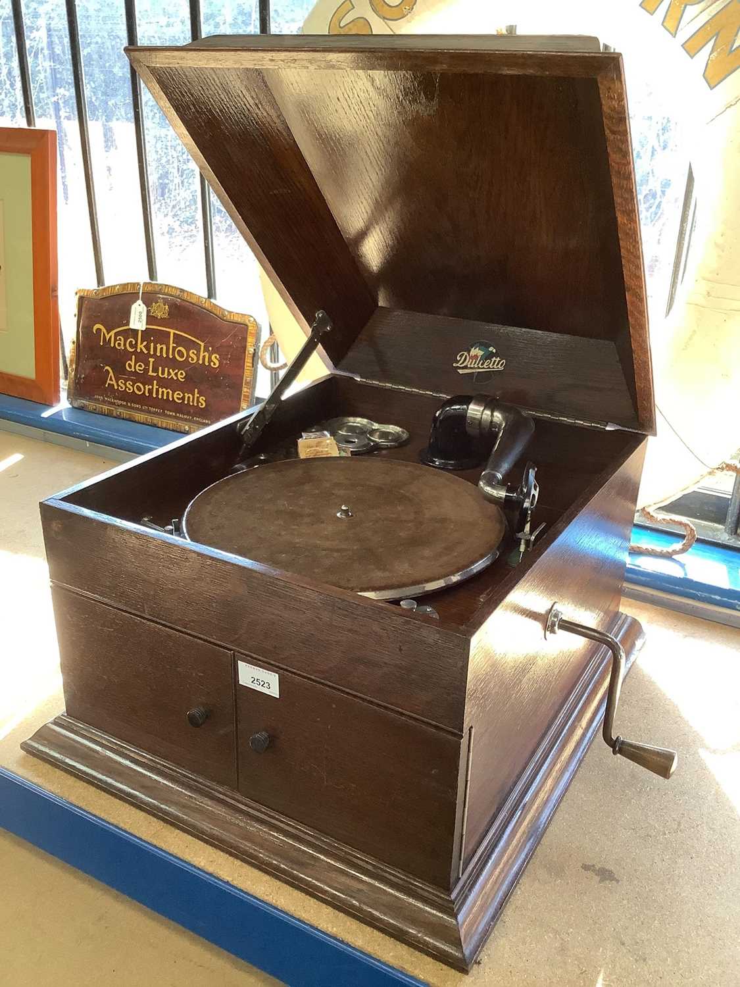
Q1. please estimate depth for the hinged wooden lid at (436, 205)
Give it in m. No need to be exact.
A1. 1.13 m

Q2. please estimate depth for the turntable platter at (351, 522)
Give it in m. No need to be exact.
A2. 1.03 m

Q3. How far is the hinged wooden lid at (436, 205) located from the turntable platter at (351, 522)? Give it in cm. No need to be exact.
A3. 28 cm

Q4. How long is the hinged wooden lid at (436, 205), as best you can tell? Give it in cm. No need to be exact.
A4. 48 cm

